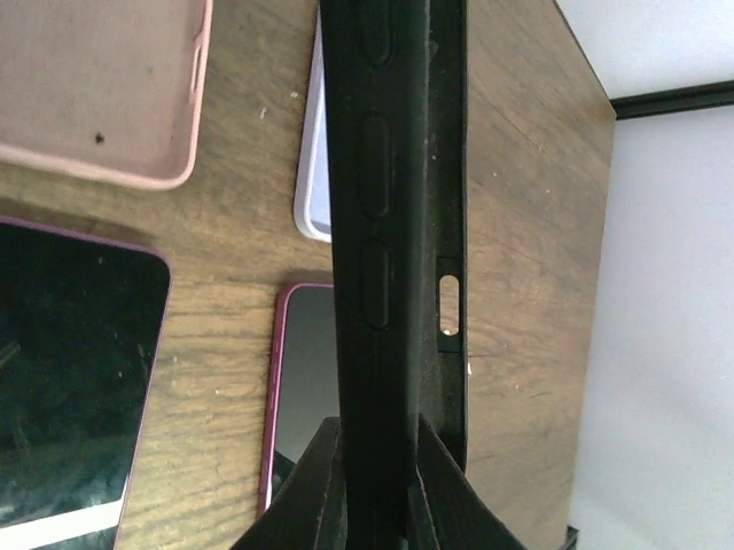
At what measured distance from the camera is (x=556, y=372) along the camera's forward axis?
0.61 m

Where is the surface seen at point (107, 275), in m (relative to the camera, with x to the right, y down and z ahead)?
(-0.100, -0.001, 0.168)

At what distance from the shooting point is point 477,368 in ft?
1.41

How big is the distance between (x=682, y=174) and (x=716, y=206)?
2.82 inches

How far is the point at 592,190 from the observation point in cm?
67.1

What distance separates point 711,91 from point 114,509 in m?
0.90

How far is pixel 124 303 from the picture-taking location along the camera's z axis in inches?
6.83

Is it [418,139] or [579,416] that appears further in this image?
[579,416]

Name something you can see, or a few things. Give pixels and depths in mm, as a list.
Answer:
- black case (390,172): 54 mm
- pink case (104,80): 168 mm

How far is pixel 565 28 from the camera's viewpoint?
54.2 cm

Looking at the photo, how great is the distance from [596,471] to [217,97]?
0.81 metres

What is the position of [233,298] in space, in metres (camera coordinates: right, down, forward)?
(-0.068, 0.010, 0.221)

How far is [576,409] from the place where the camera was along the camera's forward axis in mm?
694

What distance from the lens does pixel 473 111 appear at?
38.5 centimetres

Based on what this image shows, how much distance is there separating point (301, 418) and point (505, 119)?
338 millimetres

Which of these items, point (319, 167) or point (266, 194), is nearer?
point (266, 194)

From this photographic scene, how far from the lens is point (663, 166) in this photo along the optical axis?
2.412 feet

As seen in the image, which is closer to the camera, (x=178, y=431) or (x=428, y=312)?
(x=428, y=312)
